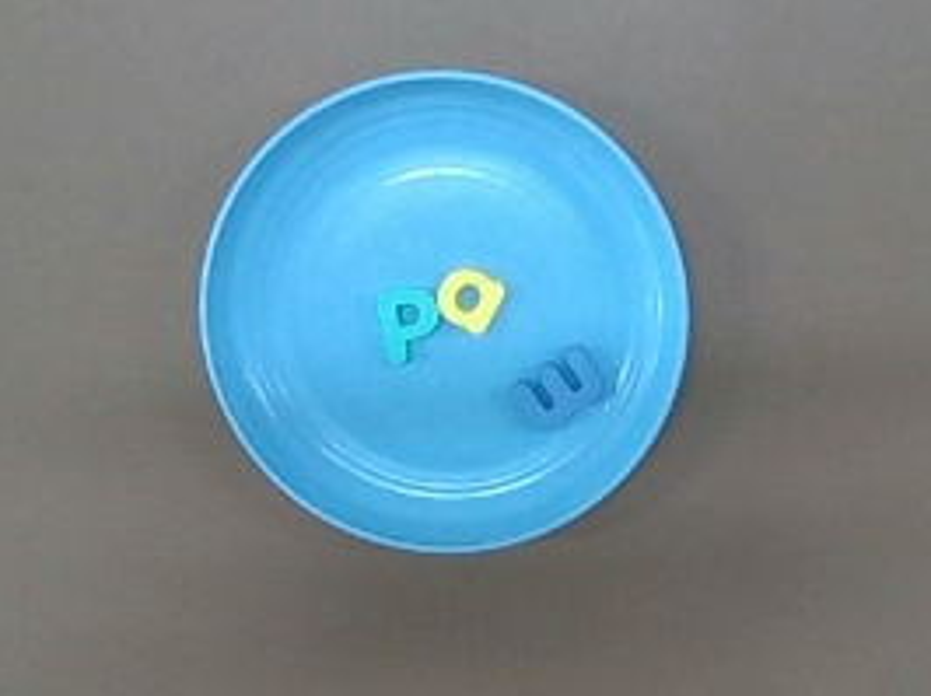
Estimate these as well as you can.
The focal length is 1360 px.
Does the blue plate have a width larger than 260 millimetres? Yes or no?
No
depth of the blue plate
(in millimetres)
562 millimetres
